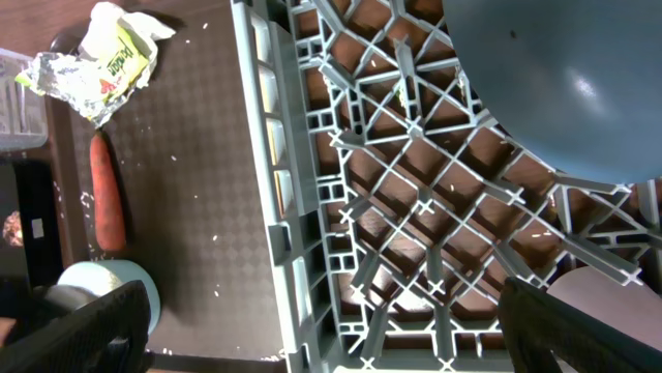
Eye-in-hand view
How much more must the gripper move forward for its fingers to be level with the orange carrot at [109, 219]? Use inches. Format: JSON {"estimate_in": 10.0}
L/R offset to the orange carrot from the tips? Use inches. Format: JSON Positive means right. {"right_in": -9.9}
